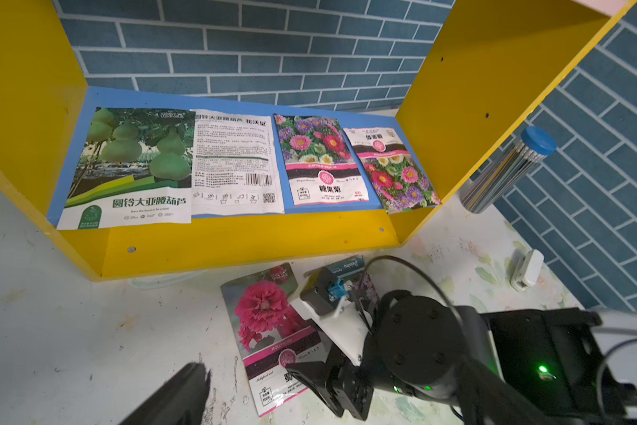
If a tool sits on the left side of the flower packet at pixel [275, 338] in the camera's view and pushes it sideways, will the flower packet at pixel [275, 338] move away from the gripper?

no

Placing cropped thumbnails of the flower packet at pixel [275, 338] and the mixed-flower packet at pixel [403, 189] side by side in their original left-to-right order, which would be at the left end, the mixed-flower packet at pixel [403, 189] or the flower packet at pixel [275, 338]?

the flower packet

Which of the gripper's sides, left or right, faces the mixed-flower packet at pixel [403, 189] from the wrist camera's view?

right

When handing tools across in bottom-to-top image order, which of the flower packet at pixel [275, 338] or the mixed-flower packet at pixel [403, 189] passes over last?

the mixed-flower packet

